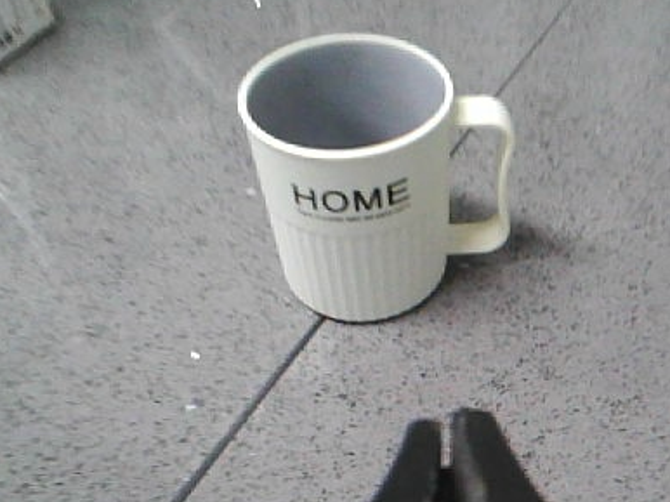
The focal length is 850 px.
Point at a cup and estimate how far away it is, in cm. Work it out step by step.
Location: (353, 117)
Endpoints: (352, 35), (425, 298)
Apparent span = sqrt((425 - 352)^2 + (298 - 35)^2) = 273 px
Real span: about 11.5 cm
Distance from the camera = focal length * real span / apparent span = 850 * 11.5 / 273 = 35.8 cm
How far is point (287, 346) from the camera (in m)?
0.365
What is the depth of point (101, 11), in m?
0.574
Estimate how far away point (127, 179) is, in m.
0.447
